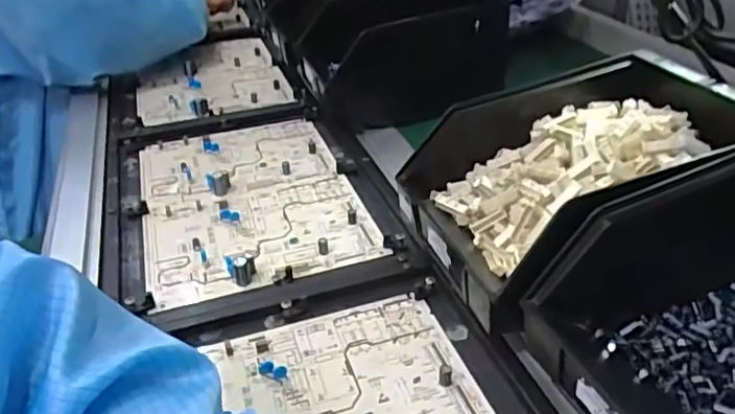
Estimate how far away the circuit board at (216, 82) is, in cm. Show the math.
Endpoints: (136, 106), (288, 81)
Physical size ≈ 21.5 cm
Apparent size = sqrt((288 - 136)^2 + (106 - 81)^2) = 154 px
Focal length ≈ 600 px
Distance = focal length * physical size / apparent size = 600 * 21.5 / 154 = 83.8 cm
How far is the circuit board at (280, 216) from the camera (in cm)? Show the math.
Endpoints: (146, 288), (381, 231)
Physical size ≈ 23.6 cm
Apparent size = sqrt((381 - 146)^2 + (288 - 231)^2) = 242 px
Distance = focal length * physical size / apparent size = 600 * 23.6 / 242 = 58.5 cm
